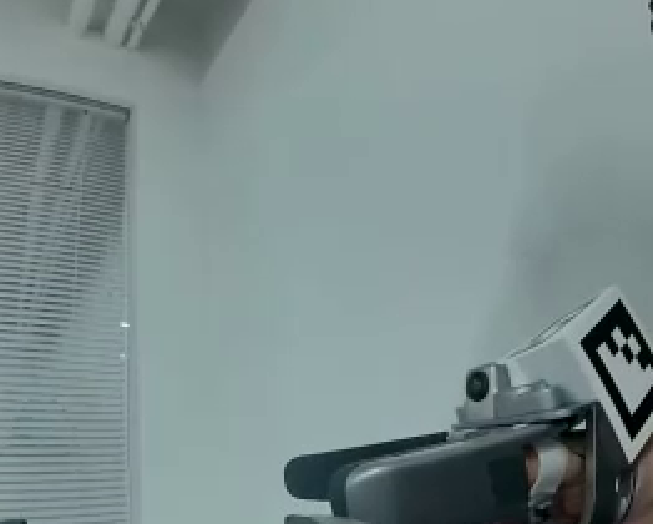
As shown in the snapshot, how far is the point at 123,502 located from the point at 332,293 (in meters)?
0.781

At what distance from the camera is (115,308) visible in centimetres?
97.5

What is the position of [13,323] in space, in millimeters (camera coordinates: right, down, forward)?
(-797, 134, 738)

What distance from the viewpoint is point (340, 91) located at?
105.2 cm

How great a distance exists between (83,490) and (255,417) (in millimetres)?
506

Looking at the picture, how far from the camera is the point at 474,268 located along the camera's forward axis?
0.712 metres

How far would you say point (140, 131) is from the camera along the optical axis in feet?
4.252

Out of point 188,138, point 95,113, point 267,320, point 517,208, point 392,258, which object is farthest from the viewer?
point 188,138

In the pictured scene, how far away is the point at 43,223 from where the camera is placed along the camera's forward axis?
910 mm

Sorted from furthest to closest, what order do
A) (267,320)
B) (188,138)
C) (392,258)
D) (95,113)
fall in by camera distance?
(188,138), (95,113), (267,320), (392,258)

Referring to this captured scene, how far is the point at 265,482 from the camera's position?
2.756 feet

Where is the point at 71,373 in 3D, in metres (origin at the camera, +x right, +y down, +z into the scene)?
(-0.661, 0.284, 0.802)

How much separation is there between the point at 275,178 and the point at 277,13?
28.94 inches

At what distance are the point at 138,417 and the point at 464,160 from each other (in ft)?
3.234

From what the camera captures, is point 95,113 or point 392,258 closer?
point 392,258

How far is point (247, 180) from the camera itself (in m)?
1.221

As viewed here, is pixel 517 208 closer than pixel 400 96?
Yes

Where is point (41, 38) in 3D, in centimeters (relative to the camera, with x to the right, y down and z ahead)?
(-103.1, -97.9, 115.3)

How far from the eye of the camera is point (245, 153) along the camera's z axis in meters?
1.271

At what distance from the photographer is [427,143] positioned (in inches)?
33.21

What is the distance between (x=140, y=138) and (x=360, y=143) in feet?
2.719

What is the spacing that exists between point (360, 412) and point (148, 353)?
0.616 meters
